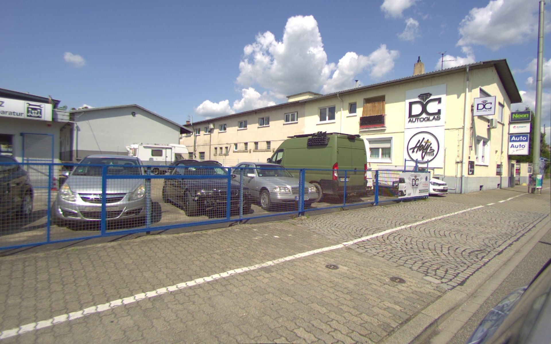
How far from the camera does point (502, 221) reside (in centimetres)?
803

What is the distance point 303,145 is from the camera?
11.4 metres

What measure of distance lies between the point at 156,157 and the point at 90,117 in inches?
360

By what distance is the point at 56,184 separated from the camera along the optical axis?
4.09 m

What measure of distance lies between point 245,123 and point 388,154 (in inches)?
926

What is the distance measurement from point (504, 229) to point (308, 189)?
4.95 meters

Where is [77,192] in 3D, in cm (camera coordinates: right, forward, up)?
(-362, 532, -42)

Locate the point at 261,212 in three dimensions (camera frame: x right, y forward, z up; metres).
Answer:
(-0.31, 8.28, -1.22)

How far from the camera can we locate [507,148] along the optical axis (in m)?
22.7

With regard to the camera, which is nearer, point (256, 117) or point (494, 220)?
point (494, 220)

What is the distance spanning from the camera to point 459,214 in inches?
352

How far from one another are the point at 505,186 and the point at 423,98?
1080 cm

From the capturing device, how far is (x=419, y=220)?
763 centimetres

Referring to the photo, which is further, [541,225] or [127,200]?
[541,225]

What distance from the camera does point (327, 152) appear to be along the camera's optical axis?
1042 cm

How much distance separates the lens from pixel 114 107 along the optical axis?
2993 cm

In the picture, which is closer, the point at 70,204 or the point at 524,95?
the point at 70,204

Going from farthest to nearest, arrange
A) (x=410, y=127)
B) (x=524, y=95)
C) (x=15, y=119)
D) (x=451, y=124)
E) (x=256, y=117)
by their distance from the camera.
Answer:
1. (x=256, y=117)
2. (x=524, y=95)
3. (x=410, y=127)
4. (x=451, y=124)
5. (x=15, y=119)

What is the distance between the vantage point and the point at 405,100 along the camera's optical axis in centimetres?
1953

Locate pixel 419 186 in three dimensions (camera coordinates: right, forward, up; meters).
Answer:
(6.49, 12.47, -0.75)

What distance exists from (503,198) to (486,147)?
6.30 metres

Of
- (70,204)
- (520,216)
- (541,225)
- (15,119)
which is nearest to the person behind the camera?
(70,204)

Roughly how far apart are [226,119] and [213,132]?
373 centimetres
